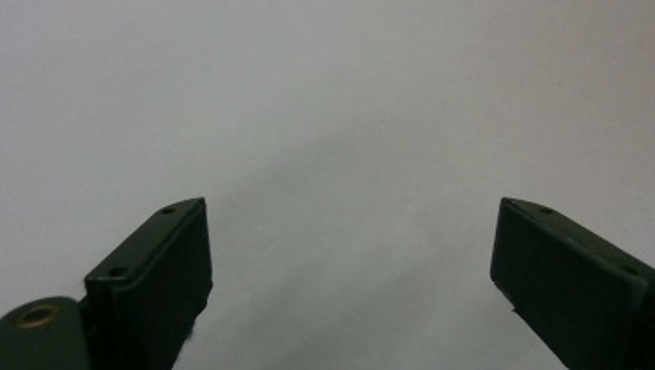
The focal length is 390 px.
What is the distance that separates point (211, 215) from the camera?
14.5 centimetres

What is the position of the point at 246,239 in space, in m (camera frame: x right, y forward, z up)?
(-0.029, 0.139, -0.020)

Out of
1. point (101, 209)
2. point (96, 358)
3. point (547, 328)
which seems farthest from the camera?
point (101, 209)

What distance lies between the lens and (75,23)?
0.694 ft

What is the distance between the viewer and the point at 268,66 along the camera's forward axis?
18.6cm

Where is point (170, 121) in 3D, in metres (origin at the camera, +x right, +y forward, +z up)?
(-0.070, 0.171, 0.028)

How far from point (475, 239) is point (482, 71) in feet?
0.281

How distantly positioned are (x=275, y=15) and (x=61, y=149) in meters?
0.124

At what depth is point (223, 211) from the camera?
14.6 centimetres

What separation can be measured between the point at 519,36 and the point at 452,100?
0.189 feet

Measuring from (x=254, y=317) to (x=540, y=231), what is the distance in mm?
88

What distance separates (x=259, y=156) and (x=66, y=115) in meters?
0.096

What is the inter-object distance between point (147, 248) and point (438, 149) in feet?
0.390

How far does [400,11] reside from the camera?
20.5cm

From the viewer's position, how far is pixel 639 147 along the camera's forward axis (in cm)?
15.3

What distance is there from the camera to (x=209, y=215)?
145mm

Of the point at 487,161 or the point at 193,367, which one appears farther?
the point at 487,161

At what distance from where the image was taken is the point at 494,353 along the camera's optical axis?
0.381ft

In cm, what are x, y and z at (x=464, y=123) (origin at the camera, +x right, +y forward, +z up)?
(5.8, 16.3, 2.6)

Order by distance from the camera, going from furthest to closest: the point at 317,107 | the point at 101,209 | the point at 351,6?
the point at 351,6 → the point at 317,107 → the point at 101,209

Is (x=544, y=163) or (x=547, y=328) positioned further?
(x=544, y=163)

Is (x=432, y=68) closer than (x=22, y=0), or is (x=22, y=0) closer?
(x=432, y=68)

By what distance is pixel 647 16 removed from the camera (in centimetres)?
19.5
